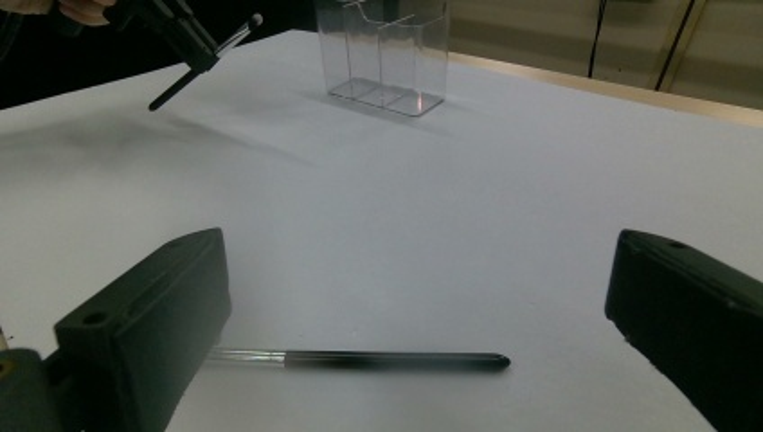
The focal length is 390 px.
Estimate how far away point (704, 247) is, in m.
0.230
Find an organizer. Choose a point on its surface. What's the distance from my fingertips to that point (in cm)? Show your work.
Where the fingertips would meet: at (411, 238), depth ≈ 11.2 cm
Organizer: at (382, 35), depth ≈ 35.6 cm
Forward = object depth − fingertip depth = 35.6 − 11.2 = 24.4 cm
Right of the fingertips ≈ -0.8 cm
Down from the fingertips ≈ -17.1 cm
Straight-line distance = √(forward² + right² + down²) = √(24.4² + (-0.8)² + (-17.1)²) = 29.8 cm
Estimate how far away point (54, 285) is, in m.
0.234
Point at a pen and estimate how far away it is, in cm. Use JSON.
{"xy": [481, 362], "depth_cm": 17.8}
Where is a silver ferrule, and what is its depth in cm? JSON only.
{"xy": [240, 357], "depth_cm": 18.9}
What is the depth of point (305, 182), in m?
0.306
